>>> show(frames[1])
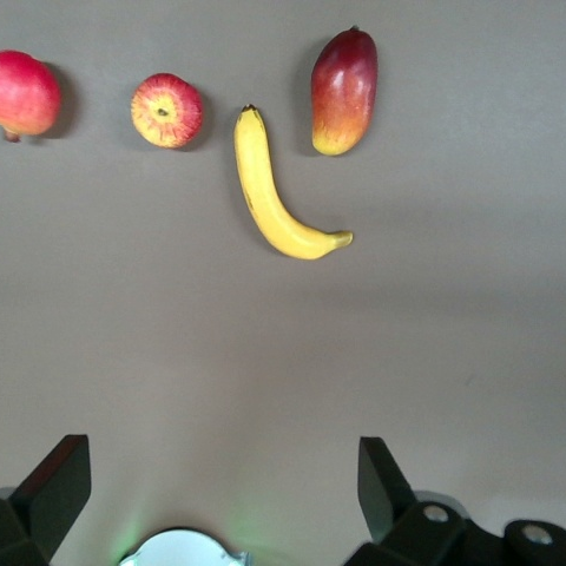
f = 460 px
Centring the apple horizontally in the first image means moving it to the right.
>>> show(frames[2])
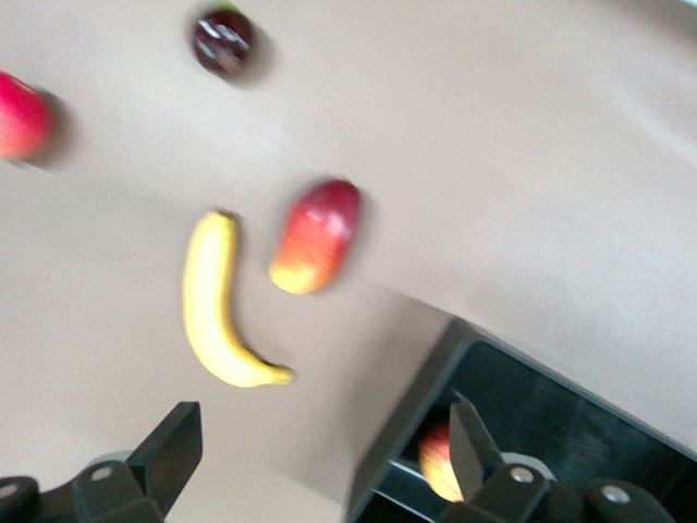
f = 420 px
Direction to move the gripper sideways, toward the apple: left.
